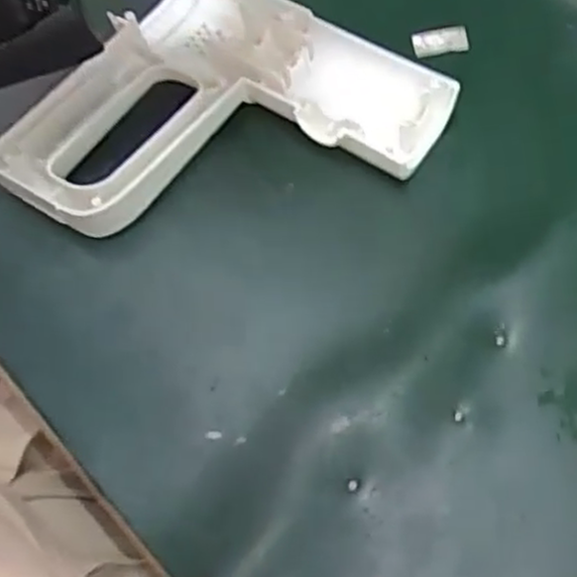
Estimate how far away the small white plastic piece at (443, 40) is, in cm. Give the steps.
Edges: (412, 46), (467, 37)
True span ~ 3.5 cm
Span in the image = sqrt((467 - 412)**2 + (46 - 37)**2) = 56 px
Focal length ~ 770 px
Depth = focal length * true span / span in the image = 770 * 3.5 / 56 = 48.1 cm
